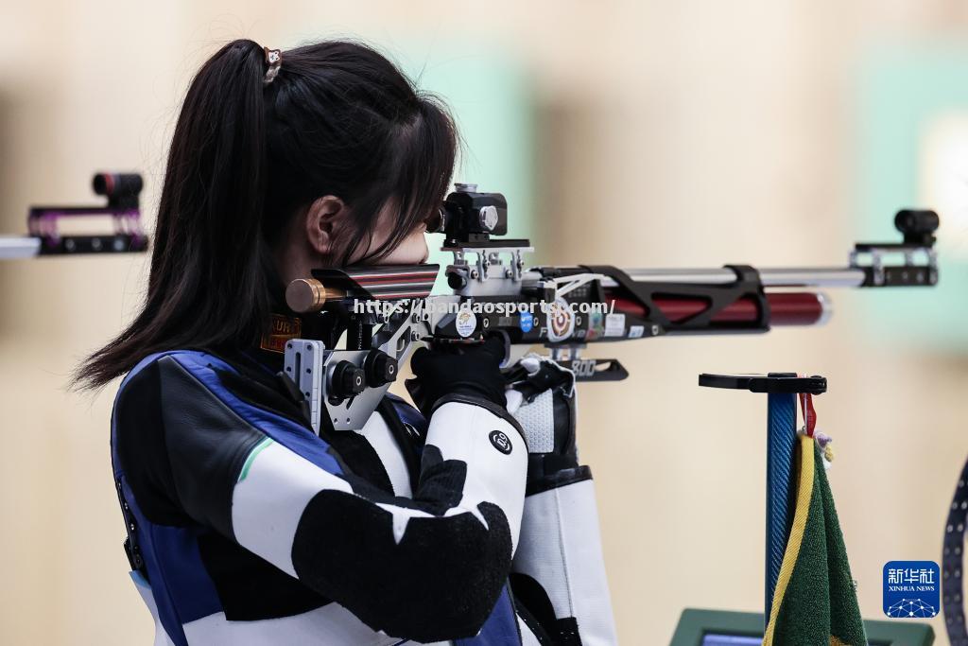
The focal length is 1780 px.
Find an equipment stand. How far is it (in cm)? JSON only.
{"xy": [774, 453], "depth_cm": 164.8}
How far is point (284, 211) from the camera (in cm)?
161.0
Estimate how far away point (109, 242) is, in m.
2.549
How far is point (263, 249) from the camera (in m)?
1.600
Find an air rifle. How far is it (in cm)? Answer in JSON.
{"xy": [551, 305], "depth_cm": 197.4}
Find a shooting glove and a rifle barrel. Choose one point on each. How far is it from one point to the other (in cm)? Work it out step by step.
Shooting glove: at (544, 414), depth ≈ 172.8 cm
Rifle barrel: at (765, 277), depth ≈ 234.9 cm
Gap in the image plane ≈ 34.7 cm
Depth gap = 234.9 - 172.8 = 62.1 cm
Total distance = sqrt(gap in the image plane^2 + depth gap^2) = sqrt(34.7^2 + 62.1^2) = 71.1 cm
